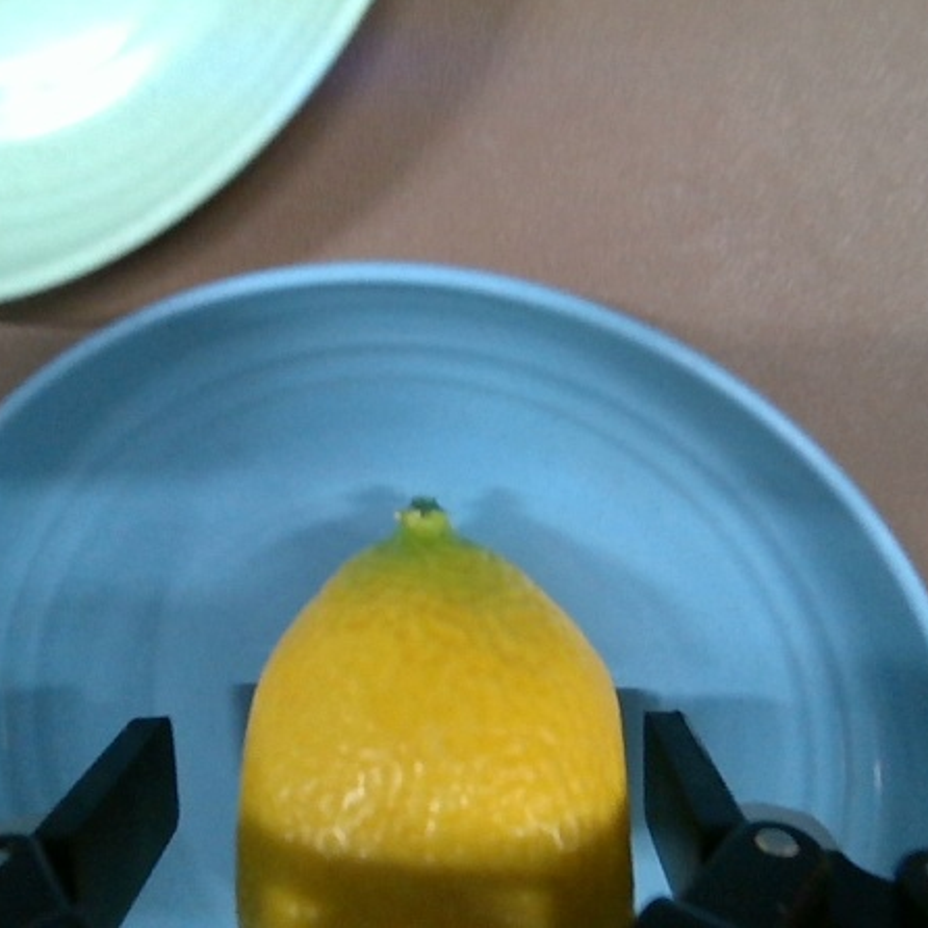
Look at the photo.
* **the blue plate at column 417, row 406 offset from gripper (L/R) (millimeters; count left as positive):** -2
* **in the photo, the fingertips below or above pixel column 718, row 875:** above
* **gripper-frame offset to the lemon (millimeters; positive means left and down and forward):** [-6, -28, -55]
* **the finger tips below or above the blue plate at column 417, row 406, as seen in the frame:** below
